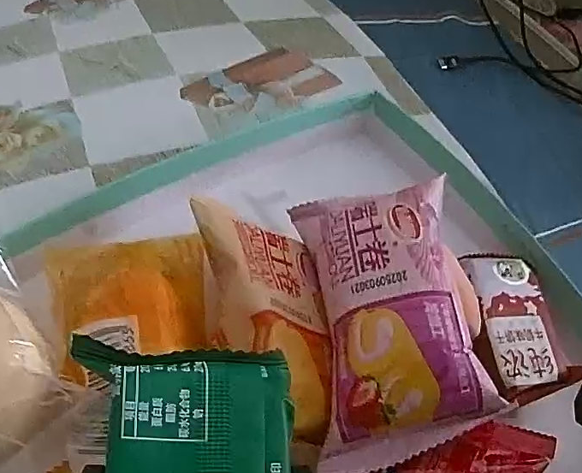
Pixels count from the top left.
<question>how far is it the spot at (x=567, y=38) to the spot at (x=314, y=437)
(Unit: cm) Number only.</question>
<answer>53.0</answer>
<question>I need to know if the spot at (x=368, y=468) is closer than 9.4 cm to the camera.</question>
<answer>no</answer>
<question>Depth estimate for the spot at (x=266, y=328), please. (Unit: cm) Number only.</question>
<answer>16.6</answer>
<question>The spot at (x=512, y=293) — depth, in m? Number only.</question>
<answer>0.221</answer>
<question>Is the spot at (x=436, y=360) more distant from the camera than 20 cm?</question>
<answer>no</answer>
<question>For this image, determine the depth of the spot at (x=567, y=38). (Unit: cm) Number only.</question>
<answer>49.1</answer>
